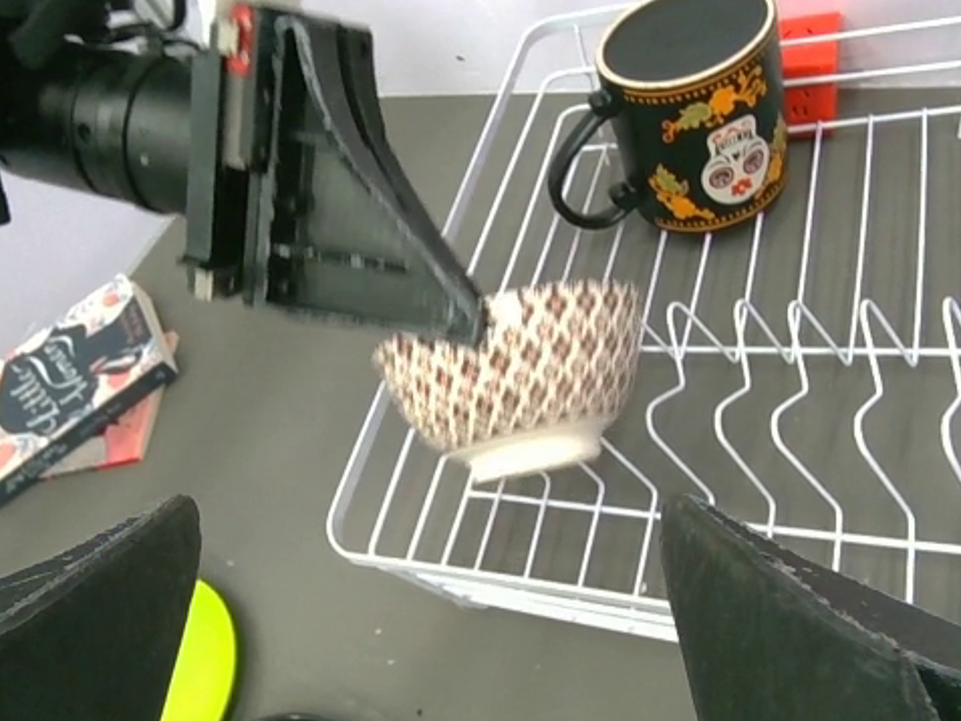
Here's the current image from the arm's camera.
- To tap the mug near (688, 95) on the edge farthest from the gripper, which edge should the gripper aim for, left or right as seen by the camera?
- right
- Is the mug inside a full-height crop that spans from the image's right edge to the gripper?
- yes
